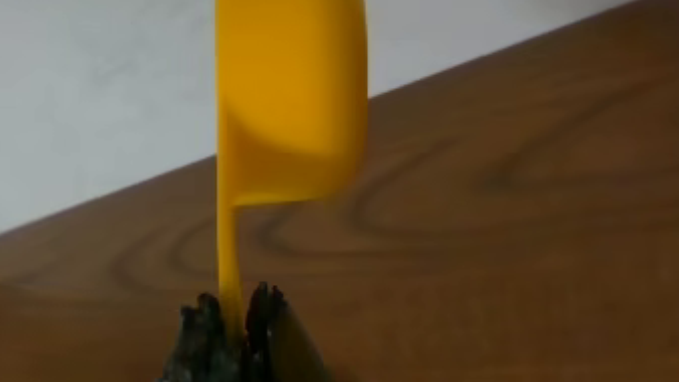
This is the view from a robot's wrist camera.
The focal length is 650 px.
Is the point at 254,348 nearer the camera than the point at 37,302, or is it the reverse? point at 254,348
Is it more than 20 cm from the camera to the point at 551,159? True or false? True.
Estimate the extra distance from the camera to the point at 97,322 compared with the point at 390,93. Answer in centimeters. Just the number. 9.2
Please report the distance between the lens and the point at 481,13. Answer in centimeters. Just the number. 45.7
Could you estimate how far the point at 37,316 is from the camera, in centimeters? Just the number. 69.5
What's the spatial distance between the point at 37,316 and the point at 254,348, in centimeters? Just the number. 70.2
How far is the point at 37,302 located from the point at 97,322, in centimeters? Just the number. 13.3
